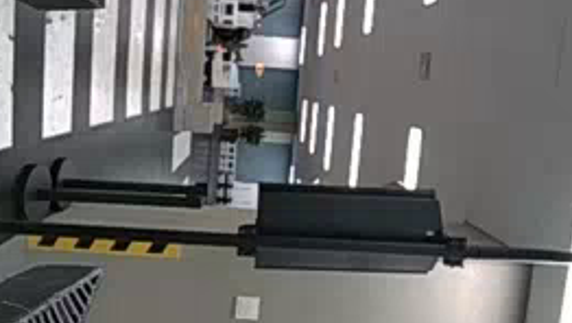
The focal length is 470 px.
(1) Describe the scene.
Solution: This is a sideways view of a large indoor space, with rows of bright lights on the ceiling and pale stripes across a dark floor. A black pole carrying a long dark panel stands in front of a pale wall with a yellow-and-black striped band. Plants and assorted equipment can be seen in the blurry background.
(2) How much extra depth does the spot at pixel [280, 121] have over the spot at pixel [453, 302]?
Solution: ~7.88 meters.
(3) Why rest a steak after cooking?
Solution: Resting lets the juices settle so that less runs out when the steak is cut.
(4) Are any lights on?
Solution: Yes, several are lit.
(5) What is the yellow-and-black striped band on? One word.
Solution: Wall
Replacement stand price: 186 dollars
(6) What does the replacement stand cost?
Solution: The replacement stand costs 186 dollars.
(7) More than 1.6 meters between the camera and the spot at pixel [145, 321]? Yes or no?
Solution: Yes.
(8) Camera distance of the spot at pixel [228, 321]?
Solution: ~2.54 meters.
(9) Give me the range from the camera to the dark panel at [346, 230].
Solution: ~1.78 meters.
